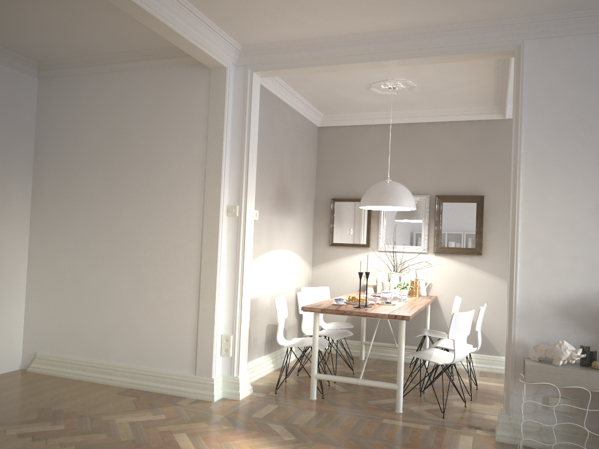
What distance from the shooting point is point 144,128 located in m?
4.36

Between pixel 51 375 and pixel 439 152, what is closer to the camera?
pixel 51 375

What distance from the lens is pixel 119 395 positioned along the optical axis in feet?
13.3

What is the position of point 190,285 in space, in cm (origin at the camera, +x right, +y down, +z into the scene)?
(-87, 42, 415)

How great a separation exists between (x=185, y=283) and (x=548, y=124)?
288 cm

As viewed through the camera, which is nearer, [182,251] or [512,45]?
[512,45]

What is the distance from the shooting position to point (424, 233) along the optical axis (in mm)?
5710

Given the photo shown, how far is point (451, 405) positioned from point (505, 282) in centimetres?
180

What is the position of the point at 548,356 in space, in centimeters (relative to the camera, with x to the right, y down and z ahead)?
(151, 75, 315)

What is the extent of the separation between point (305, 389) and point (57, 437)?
1992 millimetres

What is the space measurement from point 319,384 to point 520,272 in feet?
6.81

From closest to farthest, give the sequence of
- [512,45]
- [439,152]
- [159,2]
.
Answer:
[159,2] < [512,45] < [439,152]

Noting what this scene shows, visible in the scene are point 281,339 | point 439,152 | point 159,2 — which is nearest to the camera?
point 159,2

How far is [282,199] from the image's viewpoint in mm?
5259

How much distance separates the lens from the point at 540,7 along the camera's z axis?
3259 mm

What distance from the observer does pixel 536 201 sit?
3.41 meters

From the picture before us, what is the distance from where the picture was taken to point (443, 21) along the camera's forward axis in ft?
11.5

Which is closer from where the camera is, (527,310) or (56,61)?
(527,310)

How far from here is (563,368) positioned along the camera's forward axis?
9.97ft

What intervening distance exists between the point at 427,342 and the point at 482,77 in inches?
107

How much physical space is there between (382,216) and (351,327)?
1308mm

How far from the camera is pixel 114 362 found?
4.37 m

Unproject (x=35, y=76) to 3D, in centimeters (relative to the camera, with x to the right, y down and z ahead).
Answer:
(-242, -144, 477)
